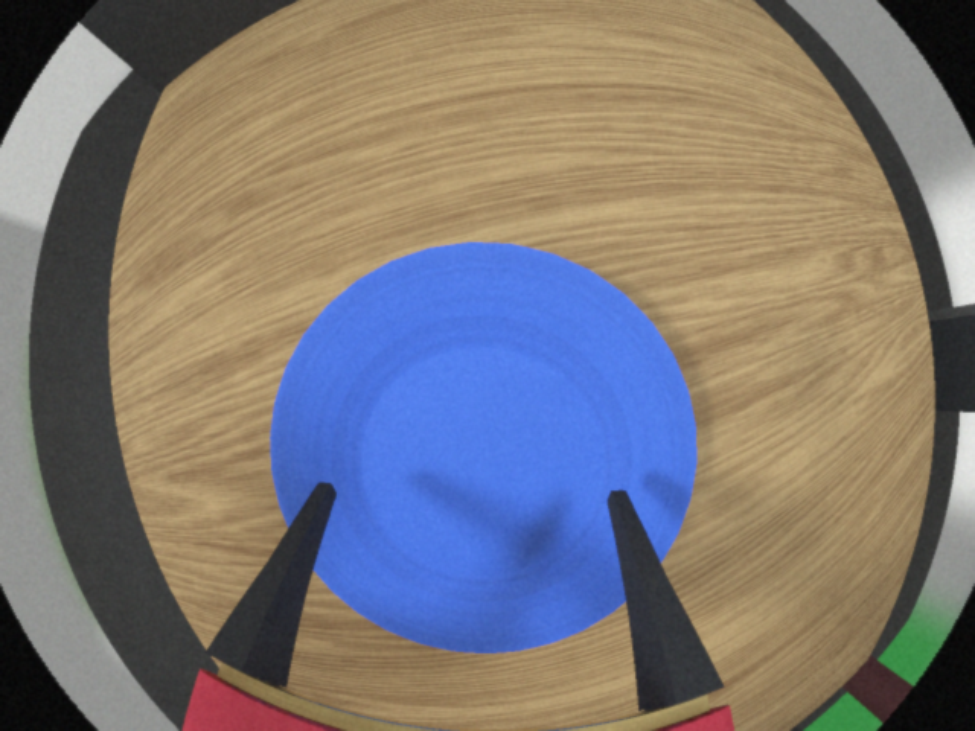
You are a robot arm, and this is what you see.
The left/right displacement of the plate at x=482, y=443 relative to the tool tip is 0.4 cm right.
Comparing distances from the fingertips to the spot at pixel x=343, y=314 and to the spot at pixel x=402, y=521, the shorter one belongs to the spot at pixel x=402, y=521.
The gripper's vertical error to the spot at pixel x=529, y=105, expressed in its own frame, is 15.4 cm up.
